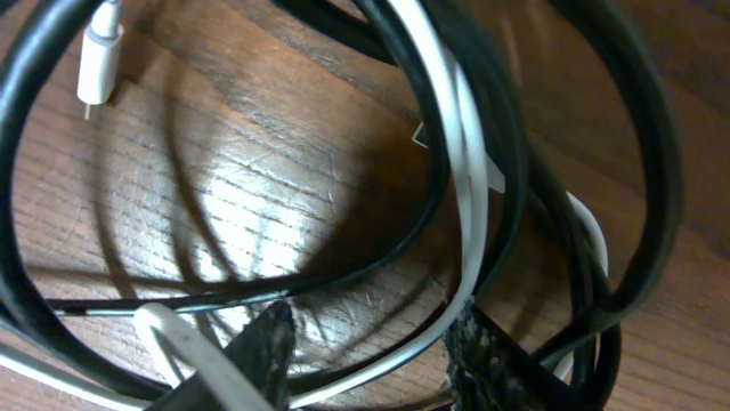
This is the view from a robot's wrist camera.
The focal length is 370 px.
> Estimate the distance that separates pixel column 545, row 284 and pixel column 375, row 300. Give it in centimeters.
4.7
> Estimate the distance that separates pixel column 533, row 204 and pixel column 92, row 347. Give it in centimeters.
13.6
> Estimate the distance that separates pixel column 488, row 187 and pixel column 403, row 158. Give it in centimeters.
2.3
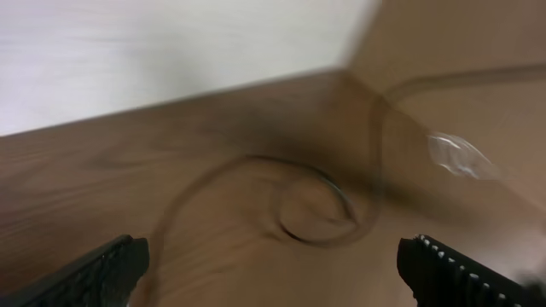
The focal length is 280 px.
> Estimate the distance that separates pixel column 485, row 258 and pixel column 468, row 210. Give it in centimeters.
13.7
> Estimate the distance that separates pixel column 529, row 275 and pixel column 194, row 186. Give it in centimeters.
70.9
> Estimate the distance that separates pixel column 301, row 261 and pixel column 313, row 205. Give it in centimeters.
11.7
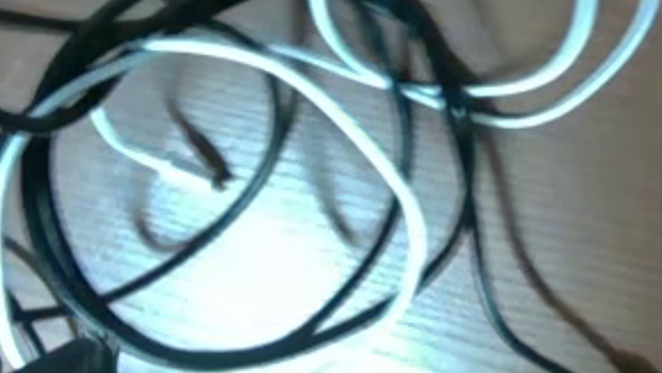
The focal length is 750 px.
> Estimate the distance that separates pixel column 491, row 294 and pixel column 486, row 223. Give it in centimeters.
2.9
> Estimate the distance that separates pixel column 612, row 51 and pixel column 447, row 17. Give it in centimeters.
6.0
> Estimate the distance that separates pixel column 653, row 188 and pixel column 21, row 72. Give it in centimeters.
23.8
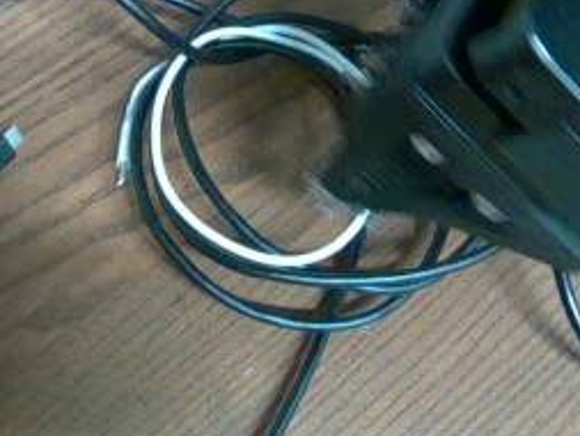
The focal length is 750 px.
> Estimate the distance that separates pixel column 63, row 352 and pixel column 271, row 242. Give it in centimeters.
8.5
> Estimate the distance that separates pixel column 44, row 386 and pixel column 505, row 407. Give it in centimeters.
16.2
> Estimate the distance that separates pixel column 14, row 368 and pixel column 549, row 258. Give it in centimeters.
17.0
